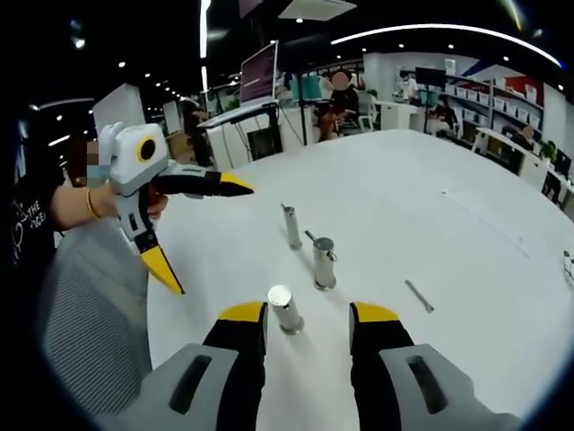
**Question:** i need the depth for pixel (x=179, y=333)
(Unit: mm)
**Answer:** 165 mm.

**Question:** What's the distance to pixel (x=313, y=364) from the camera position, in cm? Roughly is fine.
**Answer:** 14 cm.

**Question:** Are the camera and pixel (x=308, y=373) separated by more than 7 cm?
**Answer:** Yes.

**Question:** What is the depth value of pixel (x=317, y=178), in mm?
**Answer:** 432 mm.

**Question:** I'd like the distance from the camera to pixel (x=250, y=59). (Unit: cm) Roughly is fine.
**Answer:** 59 cm.

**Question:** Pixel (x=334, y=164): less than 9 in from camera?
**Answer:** No.

